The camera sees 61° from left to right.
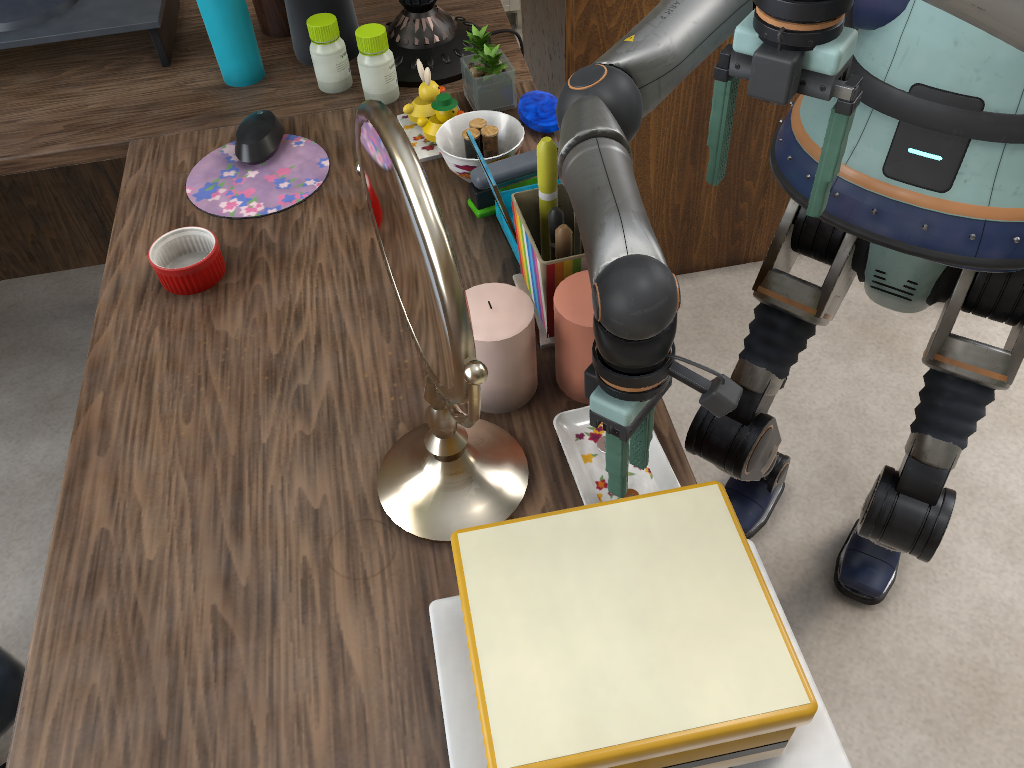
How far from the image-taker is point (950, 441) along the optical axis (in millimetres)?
1204

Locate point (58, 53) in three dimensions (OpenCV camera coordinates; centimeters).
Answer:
(-84.7, -61.7, 161.8)

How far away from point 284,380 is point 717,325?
1.35 m

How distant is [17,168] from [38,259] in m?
0.91

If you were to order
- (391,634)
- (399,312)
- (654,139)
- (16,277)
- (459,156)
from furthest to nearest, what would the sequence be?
1. (16,277)
2. (654,139)
3. (459,156)
4. (399,312)
5. (391,634)

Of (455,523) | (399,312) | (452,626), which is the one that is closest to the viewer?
(452,626)

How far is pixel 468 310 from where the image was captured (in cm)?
59.8

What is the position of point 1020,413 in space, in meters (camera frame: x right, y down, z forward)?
(1.114, 0.065, 1.897)

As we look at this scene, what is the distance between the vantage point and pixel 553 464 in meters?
0.92

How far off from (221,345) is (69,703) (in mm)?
448

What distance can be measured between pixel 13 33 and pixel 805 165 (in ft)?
4.37

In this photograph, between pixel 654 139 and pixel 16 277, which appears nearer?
pixel 654 139

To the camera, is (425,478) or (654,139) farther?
(654,139)

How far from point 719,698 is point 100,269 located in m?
2.29

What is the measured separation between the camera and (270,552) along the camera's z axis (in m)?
0.87

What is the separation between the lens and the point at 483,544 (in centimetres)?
66.6

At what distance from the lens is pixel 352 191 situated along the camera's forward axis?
127.4 cm

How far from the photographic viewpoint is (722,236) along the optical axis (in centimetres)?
218.9

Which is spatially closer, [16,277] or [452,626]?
[452,626]

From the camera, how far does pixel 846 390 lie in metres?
1.97

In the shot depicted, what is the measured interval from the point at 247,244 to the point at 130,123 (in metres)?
0.42

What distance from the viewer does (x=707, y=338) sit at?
2.10 meters

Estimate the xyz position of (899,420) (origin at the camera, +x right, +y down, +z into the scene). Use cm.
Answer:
(85.1, 8.0, 190.3)
